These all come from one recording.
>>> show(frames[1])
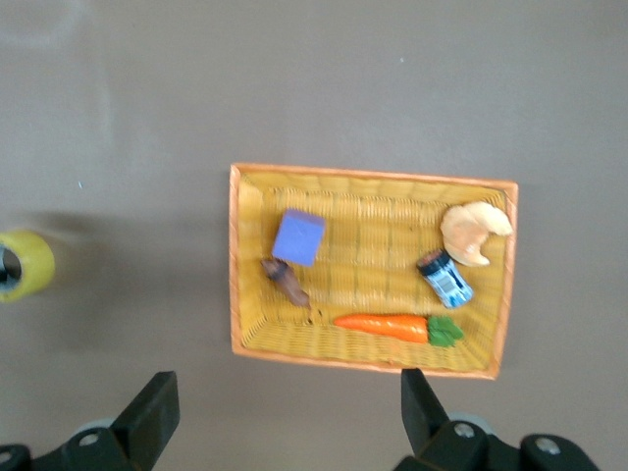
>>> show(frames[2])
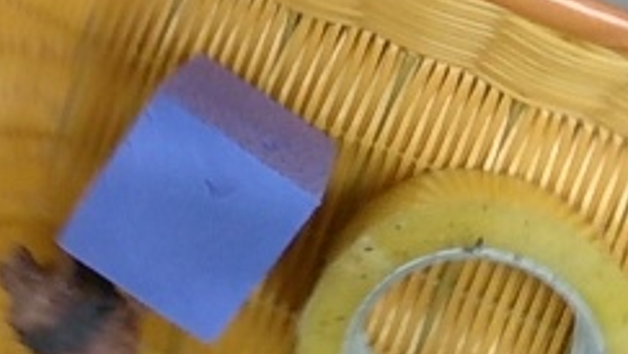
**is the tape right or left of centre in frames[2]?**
Right.

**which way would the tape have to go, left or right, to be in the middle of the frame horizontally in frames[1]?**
Right.

